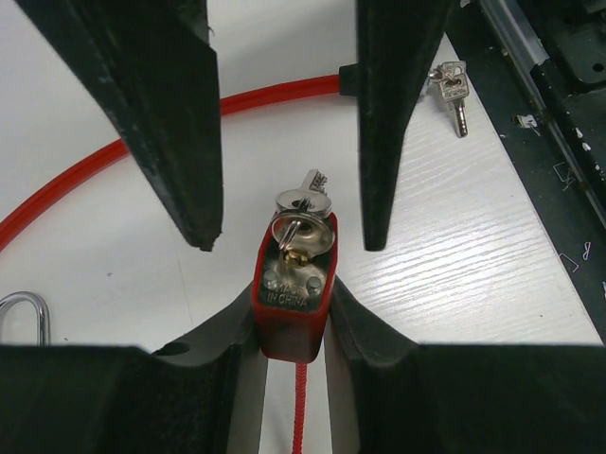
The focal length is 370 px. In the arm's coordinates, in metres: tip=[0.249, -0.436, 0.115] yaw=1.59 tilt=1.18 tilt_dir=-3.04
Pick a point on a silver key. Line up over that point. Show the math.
Silver key: at (304, 201)
Going straight down, the gripper lands at: (296, 278)
Offset right in the image ~ 0.014 m
Offset up in the image ~ 0.011 m
Image right, in the arm's axes = (cos(yaw), sin(yaw)) = (cos(1.59), sin(1.59)) = (-0.019, 1.000)
Image up, in the arm's axes = (-sin(yaw), cos(yaw)) = (-1.000, -0.019)
Move = offset right * image right + offset up * image up = 0.014 * (-0.019, 1.000) + 0.011 * (-1.000, -0.019) = (-0.011, 0.014) m
Target = tip + move = (0.249, -0.436) + (-0.011, 0.014) = (0.238, -0.422) m
Distance to move = sqrt((-0.011)**2 + 0.014**2) = 0.018 m
Already lined up (within 0.02 m)? 0.018 < 0.02, so yes
